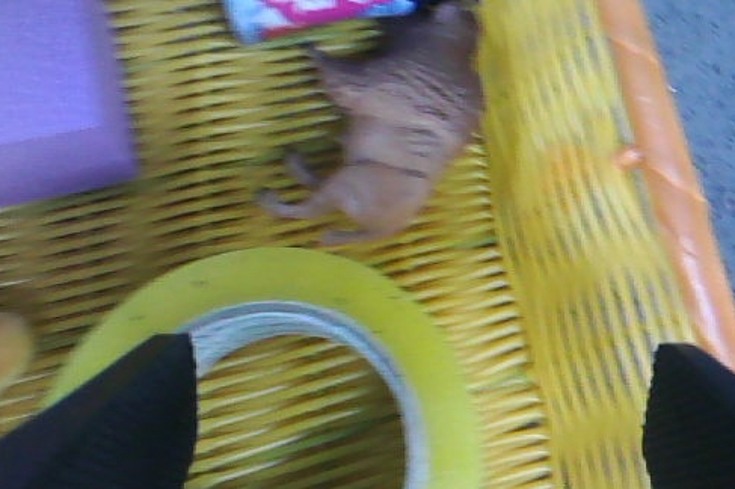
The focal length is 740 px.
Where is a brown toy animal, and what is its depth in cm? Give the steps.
Position in the image: (411, 100)
Edge pixels: (338, 243), (424, 11)
Span in pixels = √((424 − 338)² + (243 − 11)²) = 247 px
Actual span ≈ 8.4 cm
Depth = focal length × actual span / span in pixels = 740 × 8.4 / 247 = 25.2 cm
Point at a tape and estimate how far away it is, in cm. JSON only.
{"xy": [237, 298], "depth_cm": 20.1}
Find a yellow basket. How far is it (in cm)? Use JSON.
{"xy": [559, 255], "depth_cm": 23.6}
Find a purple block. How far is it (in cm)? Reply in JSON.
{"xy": [39, 130], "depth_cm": 19.7}
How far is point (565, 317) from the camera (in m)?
0.234
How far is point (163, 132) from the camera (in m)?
0.257
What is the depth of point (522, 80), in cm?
25.1
